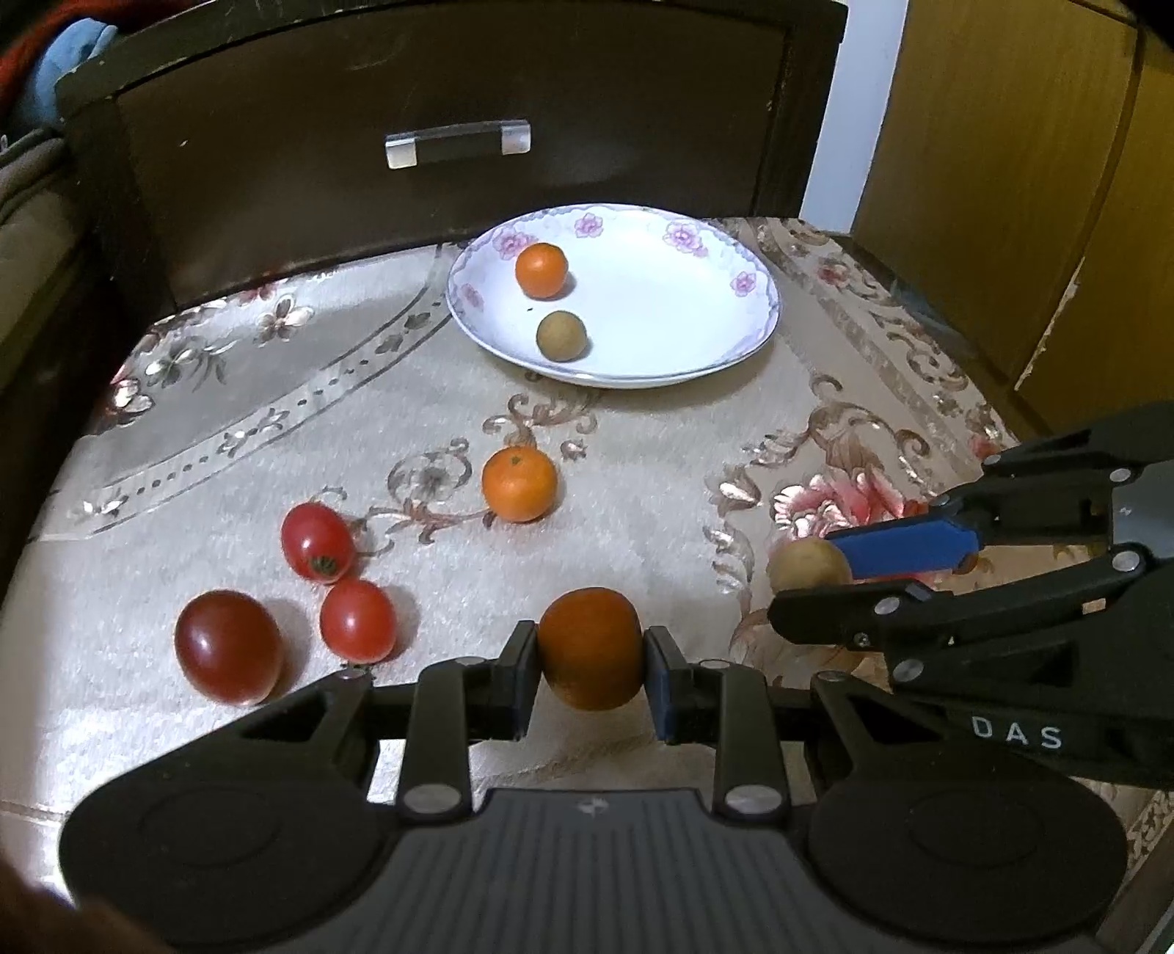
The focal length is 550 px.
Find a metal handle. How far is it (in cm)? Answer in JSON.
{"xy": [458, 144], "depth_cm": 26.8}
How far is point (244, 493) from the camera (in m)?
0.218
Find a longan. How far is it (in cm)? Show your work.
Position in the image: (560, 336)
Edge pixels: (537, 345), (586, 329)
Span in pixels = √((586 − 537)² + (345 − 329)²) = 52 px
True span ≈ 2.5 cm
Distance = focal length × true span ÷ span in pixels = 550 × 2.5 ÷ 52 = 26.4 cm
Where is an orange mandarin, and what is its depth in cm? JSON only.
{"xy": [591, 646], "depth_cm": 13.1}
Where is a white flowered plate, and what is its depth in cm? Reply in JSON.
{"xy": [661, 353], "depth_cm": 27.6}
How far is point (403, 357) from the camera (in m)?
0.277
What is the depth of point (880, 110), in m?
0.645
